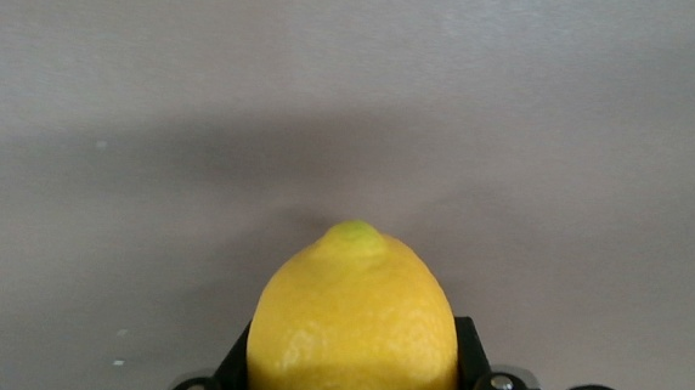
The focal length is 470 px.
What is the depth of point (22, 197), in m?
0.191
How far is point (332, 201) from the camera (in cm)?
19.6
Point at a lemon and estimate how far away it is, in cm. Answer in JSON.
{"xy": [352, 348], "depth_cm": 11.8}
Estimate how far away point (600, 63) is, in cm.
19.0
